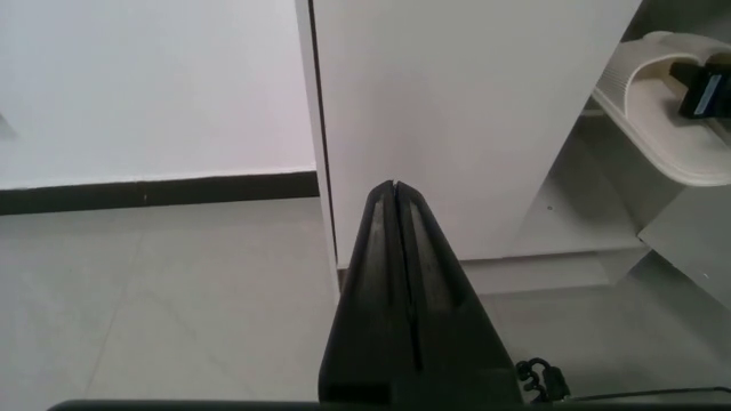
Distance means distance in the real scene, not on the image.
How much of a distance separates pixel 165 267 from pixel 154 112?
226 mm

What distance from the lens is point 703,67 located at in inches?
10.58

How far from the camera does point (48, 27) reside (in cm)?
42.1

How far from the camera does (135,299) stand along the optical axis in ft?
1.733

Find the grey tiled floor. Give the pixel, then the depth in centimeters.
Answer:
(150, 297), 53.0 centimeters

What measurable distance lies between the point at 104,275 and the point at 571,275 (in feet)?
2.263

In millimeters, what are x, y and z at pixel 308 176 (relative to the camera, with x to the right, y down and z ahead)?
(-89, -52, 600)

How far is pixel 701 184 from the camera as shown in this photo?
10.36 inches

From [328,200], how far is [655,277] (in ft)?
1.747

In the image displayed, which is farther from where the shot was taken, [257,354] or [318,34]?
[257,354]

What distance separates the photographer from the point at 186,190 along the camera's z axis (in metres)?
0.596

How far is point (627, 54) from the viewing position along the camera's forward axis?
0.309 m

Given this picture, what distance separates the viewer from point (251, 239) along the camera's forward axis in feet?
1.921

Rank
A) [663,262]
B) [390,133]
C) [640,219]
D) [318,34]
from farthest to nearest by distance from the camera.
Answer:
[663,262], [640,219], [390,133], [318,34]

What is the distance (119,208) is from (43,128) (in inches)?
6.05

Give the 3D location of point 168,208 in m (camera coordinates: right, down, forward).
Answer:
(-0.325, -0.001, 0.618)

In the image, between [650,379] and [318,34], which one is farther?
[650,379]

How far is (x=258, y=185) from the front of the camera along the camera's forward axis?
23.74 inches
